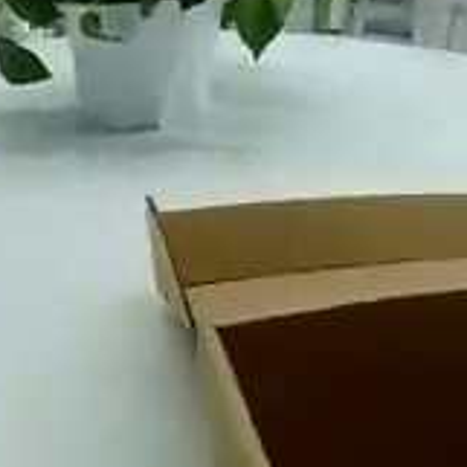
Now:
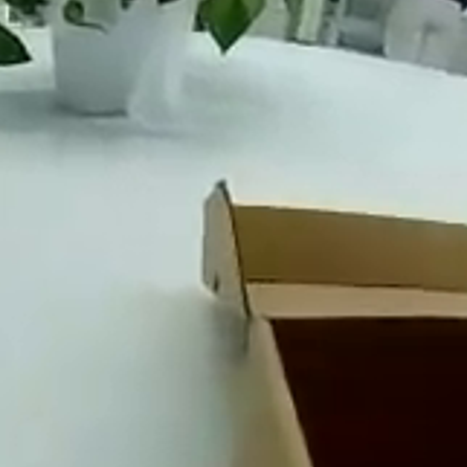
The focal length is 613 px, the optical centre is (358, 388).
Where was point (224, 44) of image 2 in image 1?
[256, 48]
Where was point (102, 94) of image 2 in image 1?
[130, 108]
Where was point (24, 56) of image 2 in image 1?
[43, 73]
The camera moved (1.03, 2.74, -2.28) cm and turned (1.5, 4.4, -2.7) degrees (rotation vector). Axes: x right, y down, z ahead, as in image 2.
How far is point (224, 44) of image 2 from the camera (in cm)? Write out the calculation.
Match in image 1: (256, 48)
Lens distortion: too large to triangulate
Depth by eye ≈ 45.5 cm
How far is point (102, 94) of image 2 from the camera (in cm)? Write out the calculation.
Match in image 1: (130, 108)
Lens distortion: too large to triangulate
Depth by eye ≈ 50.6 cm
